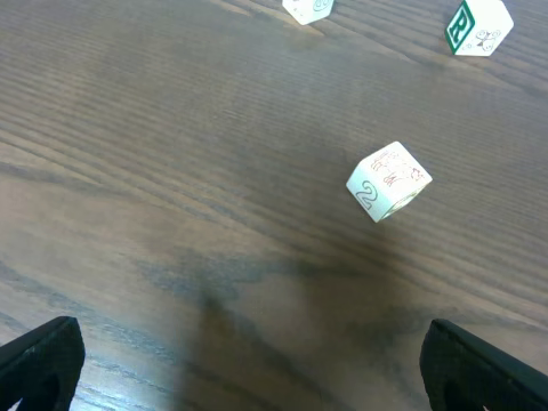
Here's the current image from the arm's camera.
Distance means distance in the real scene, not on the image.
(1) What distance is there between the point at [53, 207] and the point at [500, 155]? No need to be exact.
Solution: I'd say 29 centimetres.
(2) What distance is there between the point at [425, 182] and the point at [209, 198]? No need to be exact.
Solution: I'd say 12 centimetres.
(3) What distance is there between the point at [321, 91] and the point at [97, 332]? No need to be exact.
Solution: I'd say 21 centimetres.
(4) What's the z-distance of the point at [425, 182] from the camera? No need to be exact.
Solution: Roughly 21 centimetres from the viewpoint.
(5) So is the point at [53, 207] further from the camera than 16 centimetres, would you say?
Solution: Yep
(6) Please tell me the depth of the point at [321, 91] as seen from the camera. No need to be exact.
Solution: Around 27 centimetres.
